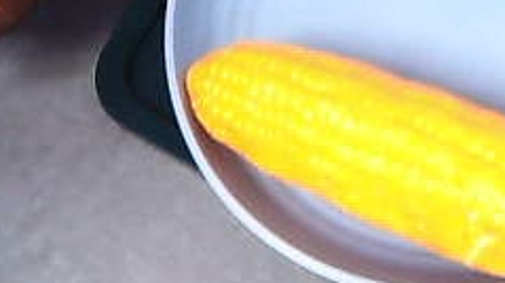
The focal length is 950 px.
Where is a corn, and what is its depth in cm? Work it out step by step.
Location: (436, 167)
Edges: (361, 219), (416, 82)
Span in pixels = sqrt((416 - 361)^2 + (219 - 82)^2) = 148 px
Actual span ≈ 4.5 cm
Depth = focal length * actual span / span in pixels = 950 * 4.5 / 148 = 28.9 cm
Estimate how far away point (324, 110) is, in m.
0.291
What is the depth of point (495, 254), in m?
0.270
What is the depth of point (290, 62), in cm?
30.5
